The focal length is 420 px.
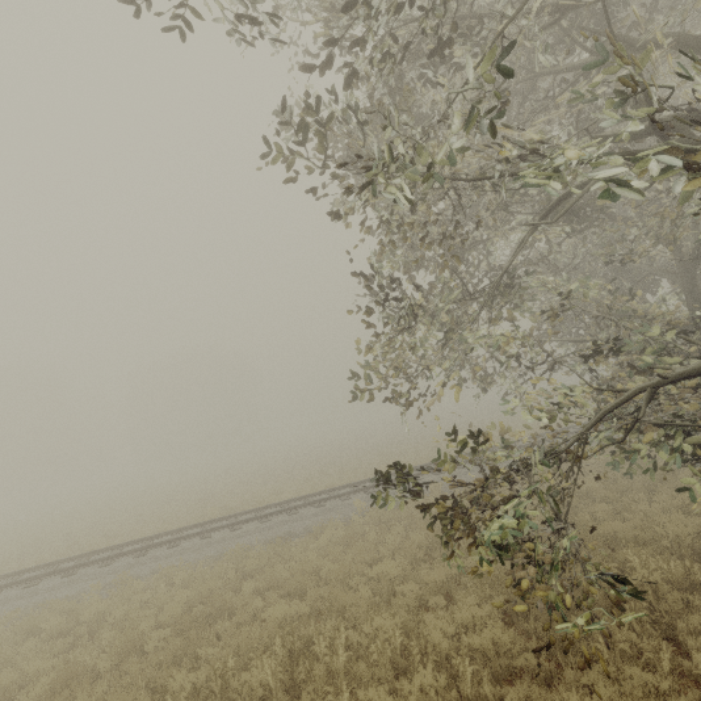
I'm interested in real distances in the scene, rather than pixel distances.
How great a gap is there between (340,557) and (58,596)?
28.3 feet

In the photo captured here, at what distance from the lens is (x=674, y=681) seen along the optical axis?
5342 millimetres

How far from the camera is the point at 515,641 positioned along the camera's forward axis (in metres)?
6.73

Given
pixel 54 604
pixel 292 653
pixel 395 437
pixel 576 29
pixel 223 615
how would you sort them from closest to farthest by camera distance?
pixel 292 653 < pixel 576 29 < pixel 223 615 < pixel 54 604 < pixel 395 437

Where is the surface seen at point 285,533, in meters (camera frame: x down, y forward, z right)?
(6.32, 14.40, -2.29)

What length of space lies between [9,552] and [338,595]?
21.8 m

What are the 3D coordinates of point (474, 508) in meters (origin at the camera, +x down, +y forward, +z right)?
(2.24, 6.06, 1.73)

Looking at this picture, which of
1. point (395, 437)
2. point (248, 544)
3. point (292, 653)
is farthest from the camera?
point (395, 437)

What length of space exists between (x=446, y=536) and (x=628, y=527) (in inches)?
231

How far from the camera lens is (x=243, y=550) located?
1310 cm

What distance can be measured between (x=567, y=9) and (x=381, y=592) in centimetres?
1094

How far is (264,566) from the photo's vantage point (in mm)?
12065

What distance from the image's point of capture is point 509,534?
4.72 m

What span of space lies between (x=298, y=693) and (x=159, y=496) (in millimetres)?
28144

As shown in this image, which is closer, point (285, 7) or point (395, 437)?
point (285, 7)

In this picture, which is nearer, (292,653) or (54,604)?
(292,653)

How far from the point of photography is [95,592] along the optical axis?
12.0 m

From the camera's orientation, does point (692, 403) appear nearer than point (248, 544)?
Yes

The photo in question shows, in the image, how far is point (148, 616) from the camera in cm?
1000

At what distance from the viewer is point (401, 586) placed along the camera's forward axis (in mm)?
9122
